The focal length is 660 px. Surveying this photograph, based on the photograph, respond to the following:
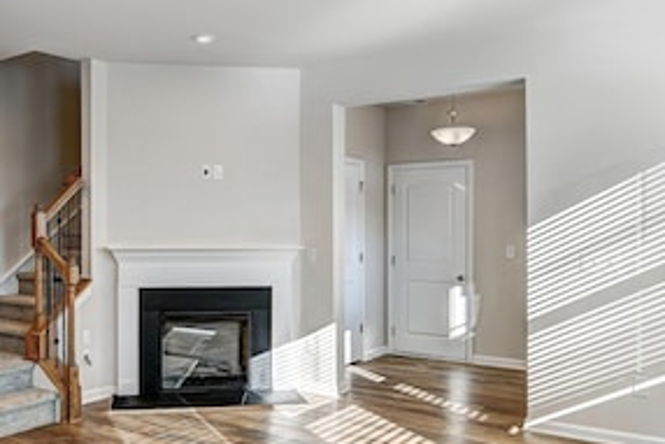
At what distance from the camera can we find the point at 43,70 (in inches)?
245

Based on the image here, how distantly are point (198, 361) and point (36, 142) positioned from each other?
2.72 metres

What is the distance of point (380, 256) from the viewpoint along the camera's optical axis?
7492 mm

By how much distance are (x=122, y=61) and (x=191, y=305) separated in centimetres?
208

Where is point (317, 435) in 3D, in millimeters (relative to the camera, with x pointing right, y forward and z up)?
(-129, 4452, -1436)

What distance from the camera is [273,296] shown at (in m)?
5.57

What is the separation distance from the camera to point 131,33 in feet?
14.7

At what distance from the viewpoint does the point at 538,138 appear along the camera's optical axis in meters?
4.75

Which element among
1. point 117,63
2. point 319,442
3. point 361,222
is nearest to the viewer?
point 319,442

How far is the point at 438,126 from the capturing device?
7280 mm

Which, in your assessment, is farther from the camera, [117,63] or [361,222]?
[361,222]

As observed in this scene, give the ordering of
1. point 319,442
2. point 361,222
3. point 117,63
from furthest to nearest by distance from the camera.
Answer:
point 361,222 > point 117,63 > point 319,442

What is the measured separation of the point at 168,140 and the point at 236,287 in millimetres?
1345

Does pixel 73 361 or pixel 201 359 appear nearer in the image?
pixel 73 361

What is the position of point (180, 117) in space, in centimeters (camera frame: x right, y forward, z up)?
(-130, 540, 87)

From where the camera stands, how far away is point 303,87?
5.69 metres

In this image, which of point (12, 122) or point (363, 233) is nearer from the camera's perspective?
point (12, 122)

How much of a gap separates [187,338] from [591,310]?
3041mm

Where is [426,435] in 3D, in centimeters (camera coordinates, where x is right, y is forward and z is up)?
(59, 455, -143)

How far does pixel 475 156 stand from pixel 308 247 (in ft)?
7.69

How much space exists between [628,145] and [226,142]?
9.55ft

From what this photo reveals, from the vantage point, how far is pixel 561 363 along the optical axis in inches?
185

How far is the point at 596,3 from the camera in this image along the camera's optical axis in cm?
428
